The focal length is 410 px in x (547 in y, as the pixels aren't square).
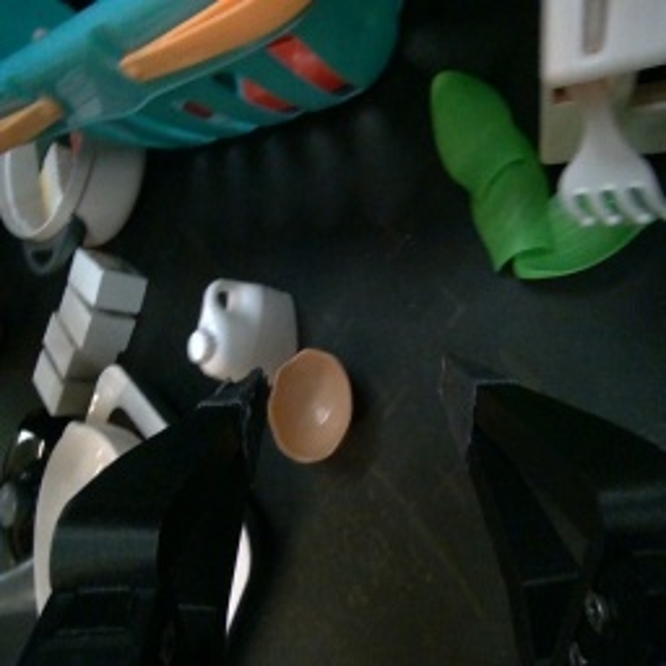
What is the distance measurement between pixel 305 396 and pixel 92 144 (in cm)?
18.9

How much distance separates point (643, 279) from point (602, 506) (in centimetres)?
11.6

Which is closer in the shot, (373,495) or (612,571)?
(612,571)

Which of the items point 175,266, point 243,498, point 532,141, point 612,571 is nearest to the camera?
point 612,571

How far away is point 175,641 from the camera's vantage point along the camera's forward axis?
0.076m

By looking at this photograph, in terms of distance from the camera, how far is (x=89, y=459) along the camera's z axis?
0.214 meters

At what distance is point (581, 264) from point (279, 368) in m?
0.139

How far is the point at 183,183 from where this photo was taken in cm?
27.9

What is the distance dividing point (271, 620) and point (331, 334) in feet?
0.392

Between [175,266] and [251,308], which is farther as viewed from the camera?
[175,266]

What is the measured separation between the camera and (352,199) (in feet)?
0.711

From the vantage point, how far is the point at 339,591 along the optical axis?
20.2 cm

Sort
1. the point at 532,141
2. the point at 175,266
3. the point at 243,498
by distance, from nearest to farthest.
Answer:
1. the point at 243,498
2. the point at 532,141
3. the point at 175,266

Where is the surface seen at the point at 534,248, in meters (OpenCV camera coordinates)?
(0.079, -0.025, 0.162)

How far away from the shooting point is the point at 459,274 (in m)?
0.187

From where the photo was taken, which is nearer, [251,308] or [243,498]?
[243,498]

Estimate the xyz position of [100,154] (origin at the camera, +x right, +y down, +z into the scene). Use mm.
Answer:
(-155, -87, 267)

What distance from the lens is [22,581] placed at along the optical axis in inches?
10.21

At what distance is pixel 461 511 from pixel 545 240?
0.302 feet

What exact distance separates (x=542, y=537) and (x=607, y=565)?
38 mm

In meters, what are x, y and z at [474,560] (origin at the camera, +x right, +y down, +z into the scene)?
(0.060, 0.074, 0.174)

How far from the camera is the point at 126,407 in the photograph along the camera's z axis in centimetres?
24.7

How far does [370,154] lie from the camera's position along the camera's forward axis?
0.701 feet
